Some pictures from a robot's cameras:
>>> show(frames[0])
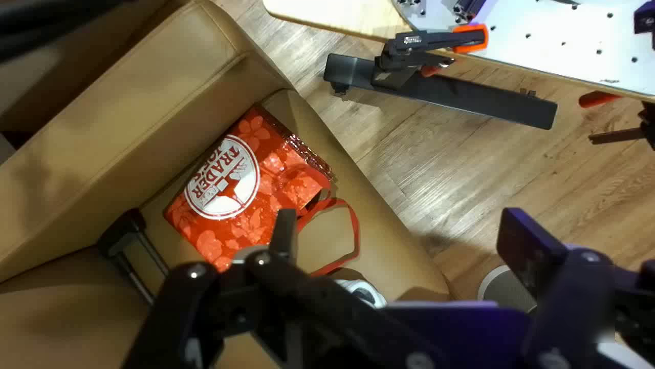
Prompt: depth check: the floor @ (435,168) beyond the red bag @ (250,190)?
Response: yes

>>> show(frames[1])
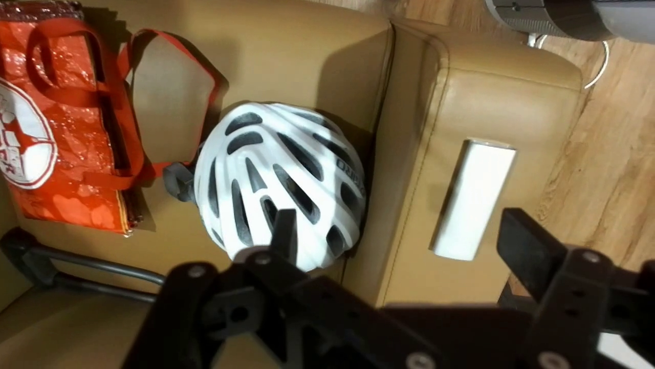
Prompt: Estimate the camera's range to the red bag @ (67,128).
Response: roughly 18.8 inches

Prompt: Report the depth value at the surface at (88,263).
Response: roughly 24.1 inches

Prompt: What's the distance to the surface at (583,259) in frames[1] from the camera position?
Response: roughly 4.6 inches

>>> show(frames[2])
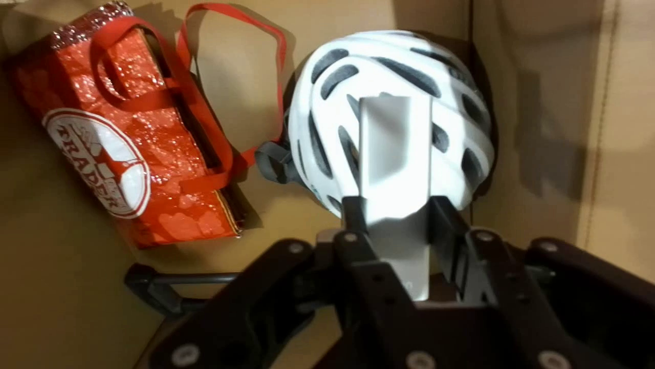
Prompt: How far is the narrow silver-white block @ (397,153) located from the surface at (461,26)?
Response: roughly 13.3 inches

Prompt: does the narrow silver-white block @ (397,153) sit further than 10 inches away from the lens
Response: no

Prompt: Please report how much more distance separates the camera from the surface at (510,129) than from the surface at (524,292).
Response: roughly 10.3 inches

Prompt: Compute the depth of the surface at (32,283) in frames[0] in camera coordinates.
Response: roughly 24.5 inches

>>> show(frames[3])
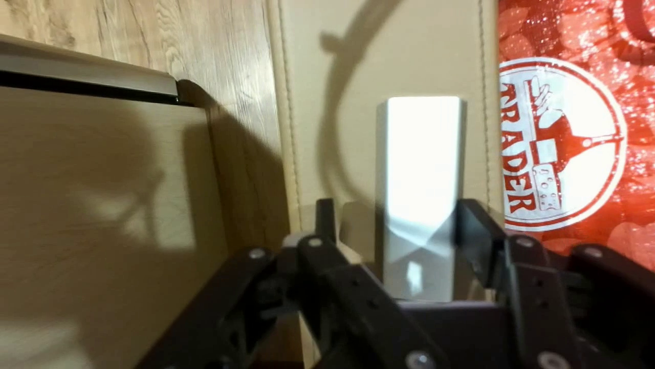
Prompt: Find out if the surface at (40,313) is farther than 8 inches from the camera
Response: yes

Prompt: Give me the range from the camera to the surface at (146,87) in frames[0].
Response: roughly 19.4 inches

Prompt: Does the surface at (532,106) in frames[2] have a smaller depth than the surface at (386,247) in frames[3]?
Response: no

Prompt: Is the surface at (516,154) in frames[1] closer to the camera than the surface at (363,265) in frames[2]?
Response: no

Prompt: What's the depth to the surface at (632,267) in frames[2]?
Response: roughly 9.9 inches

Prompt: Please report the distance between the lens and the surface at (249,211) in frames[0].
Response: roughly 27.8 inches

